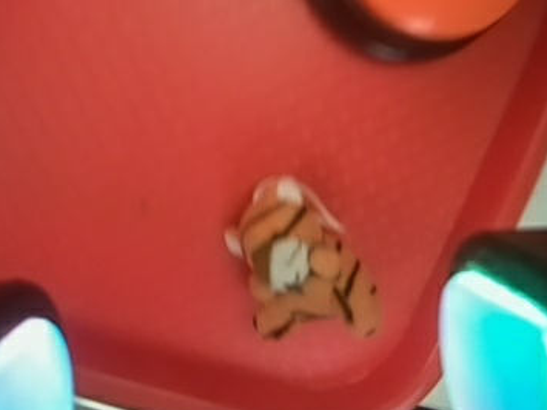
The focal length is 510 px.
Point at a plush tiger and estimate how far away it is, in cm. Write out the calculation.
Location: (305, 278)
Endpoints: (272, 179), (319, 318)
Size in pixels = sqrt((319 - 272)**2 + (318 - 179)**2) = 147 px
True size ~ 5.4 cm
Distance from the camera = focal length * true size / size in pixels = 510 * 5.4 / 147 = 18.7 cm
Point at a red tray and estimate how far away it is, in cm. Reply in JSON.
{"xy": [62, 124], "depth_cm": 18.8}
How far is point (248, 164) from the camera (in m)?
0.202
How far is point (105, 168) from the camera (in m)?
0.193
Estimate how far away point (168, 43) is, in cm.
19.0
